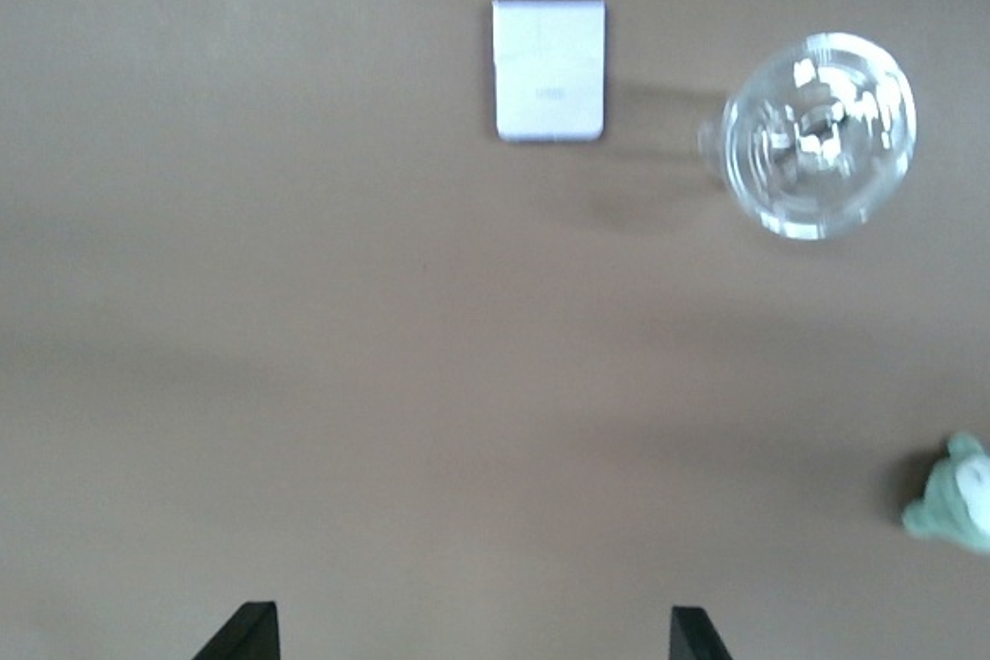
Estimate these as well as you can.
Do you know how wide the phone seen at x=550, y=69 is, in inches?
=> 3.1 in
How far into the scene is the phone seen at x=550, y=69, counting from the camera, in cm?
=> 45.4 cm
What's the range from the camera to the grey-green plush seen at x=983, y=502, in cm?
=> 50.5 cm
